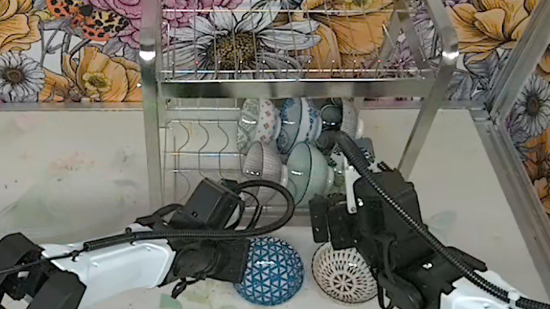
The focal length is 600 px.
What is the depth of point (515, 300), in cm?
54.3
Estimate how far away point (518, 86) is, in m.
1.217
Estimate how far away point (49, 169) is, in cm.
111.7
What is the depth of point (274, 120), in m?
1.066
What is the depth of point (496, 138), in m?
1.231
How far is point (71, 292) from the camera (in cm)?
50.7
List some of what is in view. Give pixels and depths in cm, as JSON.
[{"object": "blue floral bowl", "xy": [294, 110], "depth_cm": 113.5}, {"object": "dark grey patterned bowl", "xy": [329, 118], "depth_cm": 114.1}]
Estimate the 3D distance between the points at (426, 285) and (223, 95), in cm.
41.7
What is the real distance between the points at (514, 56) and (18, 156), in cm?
99.0
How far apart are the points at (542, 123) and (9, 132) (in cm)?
103.9
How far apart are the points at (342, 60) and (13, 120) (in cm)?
67.0
